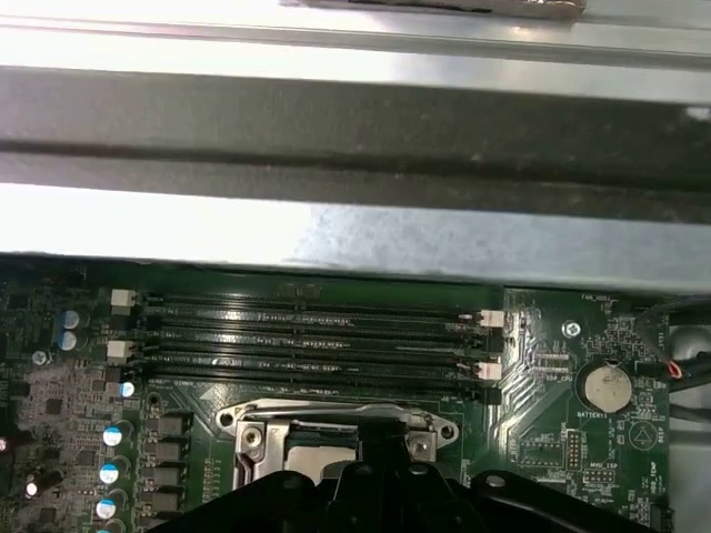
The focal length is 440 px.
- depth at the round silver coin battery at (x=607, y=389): 7.2 inches.
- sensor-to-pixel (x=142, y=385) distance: 7.4 inches.
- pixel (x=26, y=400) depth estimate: 7.4 inches.
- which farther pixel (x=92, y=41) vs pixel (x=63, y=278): Pixel (x=92, y=41).
